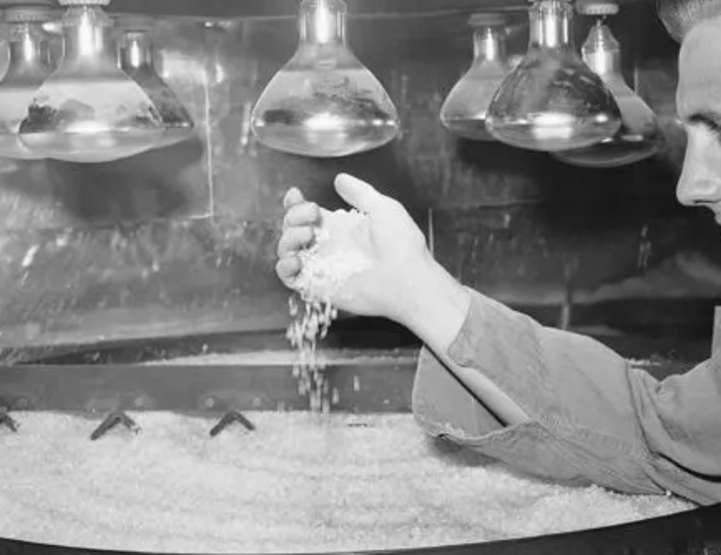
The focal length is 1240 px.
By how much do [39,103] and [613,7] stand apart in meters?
0.86

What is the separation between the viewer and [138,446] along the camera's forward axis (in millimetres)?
2142

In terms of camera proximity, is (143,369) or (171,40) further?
(171,40)

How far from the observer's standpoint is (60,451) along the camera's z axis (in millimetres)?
2136

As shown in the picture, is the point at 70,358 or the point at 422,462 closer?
the point at 422,462

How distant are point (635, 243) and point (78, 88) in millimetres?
2556

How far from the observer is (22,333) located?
2948 millimetres

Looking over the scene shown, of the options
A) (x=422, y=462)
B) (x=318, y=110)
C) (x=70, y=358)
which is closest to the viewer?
(x=318, y=110)

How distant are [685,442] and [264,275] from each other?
172 centimetres

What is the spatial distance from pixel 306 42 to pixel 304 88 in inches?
3.2

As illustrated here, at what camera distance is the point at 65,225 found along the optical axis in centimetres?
297

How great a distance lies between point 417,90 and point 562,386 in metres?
1.77

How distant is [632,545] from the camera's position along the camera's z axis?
1.47 meters

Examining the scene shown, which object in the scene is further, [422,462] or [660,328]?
[660,328]

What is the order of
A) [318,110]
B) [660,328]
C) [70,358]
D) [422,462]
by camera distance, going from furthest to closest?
[660,328], [70,358], [422,462], [318,110]

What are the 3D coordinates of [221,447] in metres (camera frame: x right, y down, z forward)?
(-0.24, 0.29, 2.16)

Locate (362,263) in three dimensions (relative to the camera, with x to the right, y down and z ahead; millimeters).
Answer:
(3, -19, 1627)

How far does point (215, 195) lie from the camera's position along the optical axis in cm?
313

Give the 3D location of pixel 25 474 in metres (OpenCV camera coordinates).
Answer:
(-0.53, 0.31, 2.01)

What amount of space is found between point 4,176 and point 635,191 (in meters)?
1.88

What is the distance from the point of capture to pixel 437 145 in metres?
3.37

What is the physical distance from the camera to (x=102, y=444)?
2.16 meters

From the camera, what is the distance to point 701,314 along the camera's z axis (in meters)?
3.76
